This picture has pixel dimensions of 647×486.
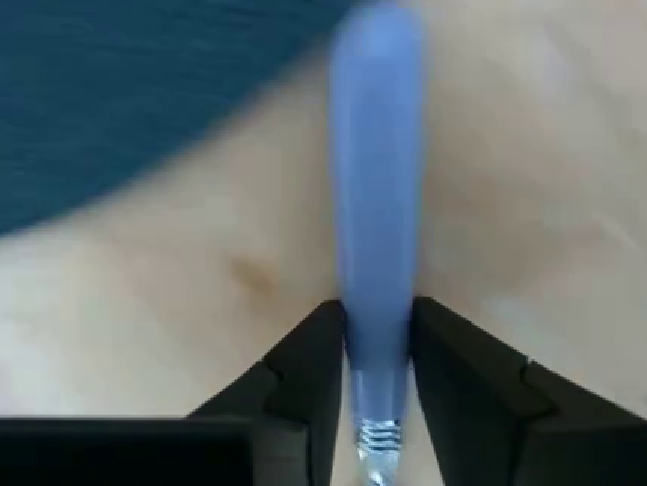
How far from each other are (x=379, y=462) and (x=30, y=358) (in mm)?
90

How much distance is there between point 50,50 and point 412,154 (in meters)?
0.073

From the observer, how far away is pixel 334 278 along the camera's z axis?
0.110 meters

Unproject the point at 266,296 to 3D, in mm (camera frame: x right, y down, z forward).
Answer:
(-13, 12, 112)

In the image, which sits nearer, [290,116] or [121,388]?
[290,116]

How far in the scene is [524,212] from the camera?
102 millimetres

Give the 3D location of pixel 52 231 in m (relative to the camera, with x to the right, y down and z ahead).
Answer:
(-0.062, -0.003, 0.111)

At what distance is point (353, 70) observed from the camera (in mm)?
86

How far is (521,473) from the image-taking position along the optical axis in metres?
0.058

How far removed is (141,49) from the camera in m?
0.092

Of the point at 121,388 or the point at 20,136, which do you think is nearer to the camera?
the point at 20,136

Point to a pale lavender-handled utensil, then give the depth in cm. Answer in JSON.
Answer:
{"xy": [374, 186], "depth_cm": 9.2}

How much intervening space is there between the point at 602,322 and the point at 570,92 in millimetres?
50

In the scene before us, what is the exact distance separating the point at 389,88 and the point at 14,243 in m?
0.092

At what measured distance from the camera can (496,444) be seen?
0.210ft

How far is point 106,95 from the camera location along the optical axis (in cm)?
9.6

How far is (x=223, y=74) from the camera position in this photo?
0.093 metres
